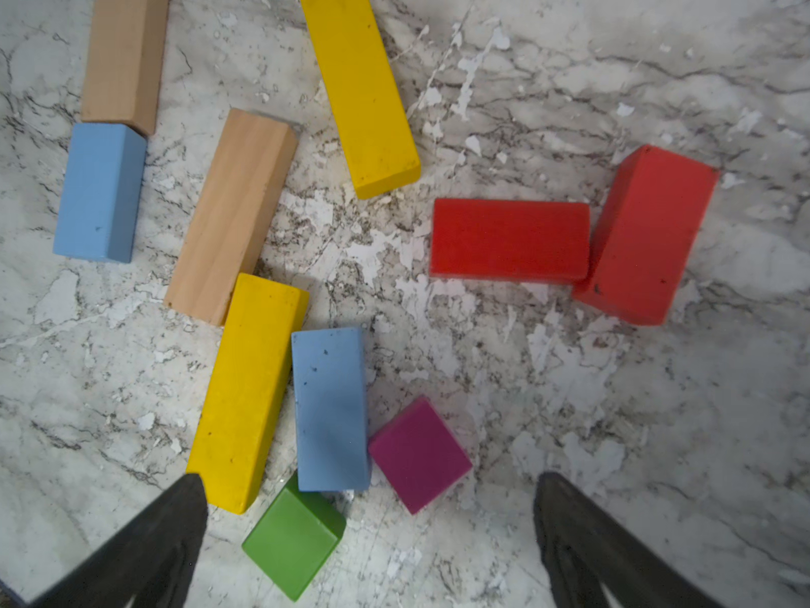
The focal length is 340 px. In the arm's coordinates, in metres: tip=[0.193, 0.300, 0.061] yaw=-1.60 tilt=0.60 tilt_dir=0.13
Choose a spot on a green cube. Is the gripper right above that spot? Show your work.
Green cube: pixel (293, 540)
Going straight down, the gripper lands at: (373, 452)
Offset right in the picture ≈ -0.032 m
Offset up in the picture ≈ -0.033 m
Picture right, in the arm's axes = (cos(yaw), sin(yaw)) = (cos(-1.60), sin(-1.60)) = (-0.029, -1.000)
Picture up, in the arm's axes = (-sin(yaw), cos(yaw)) = (1.000, -0.029)
Move = offset right × picture right + offset up × picture up = -0.032 × (-0.029, -1.000) + (-0.033) × (1.000, -0.029) = (-0.032, 0.033) m
Target = tip + move = (0.193, 0.300) + (-0.032, 0.033) = (0.161, 0.333) m
Distance to move = √((-0.032)² + 0.033²) = 0.046 m
Lined up (within 0.02 m)? 0.046 ≥ 0.02, so no
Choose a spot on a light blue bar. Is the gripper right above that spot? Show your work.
Light blue bar: pixel (98, 191)
Going straight down, the gripper lands at: (373, 452)
Offset right in the picture ≈ -0.129 m
Offset up in the picture ≈ 0.105 m
Picture right, in the arm's axes = (cos(yaw), sin(yaw)) = (cos(-1.60), sin(-1.60)) = (-0.029, -1.000)
Picture up, in the arm's axes = (-sin(yaw), cos(yaw)) = (1.000, -0.029)
Move = offset right × picture right + offset up × picture up = -0.129 × (-0.029, -1.000) + 0.105 × (1.000, -0.029) = (0.109, 0.126) m
Target = tip + move = (0.193, 0.300) + (0.109, 0.126) = (0.302, 0.426) m
Distance to move = √(0.109² + 0.126²) = 0.167 m
Lined up (within 0.02 m)? 0.167 ≥ 0.02, so no
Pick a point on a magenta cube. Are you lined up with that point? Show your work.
Magenta cube: pixel (420, 452)
Going straight down, the gripper lands at: (373, 452)
Offset right in the picture ≈ 0.019 m
Offset up in the picture ≈ 0.001 m
Picture right, in the arm's axes = (cos(yaw), sin(yaw)) = (cos(-1.60), sin(-1.60)) = (-0.029, -1.000)
Picture up, in the arm's axes = (-sin(yaw), cos(yaw)) = (1.000, -0.029)
Move = offset right × picture right + offset up × picture up = 0.019 × (-0.029, -1.000) + 0.001 × (1.000, -0.029) = (0.000, -0.019) m
Target = tip + move = (0.193, 0.300) + (0.000, -0.019) = (0.193, 0.281) m
Distance to move = √(0.000² + (-0.019)²) = 0.019 m
Lined up (within 0.02 m)? 0.019 < 0.02, so yes
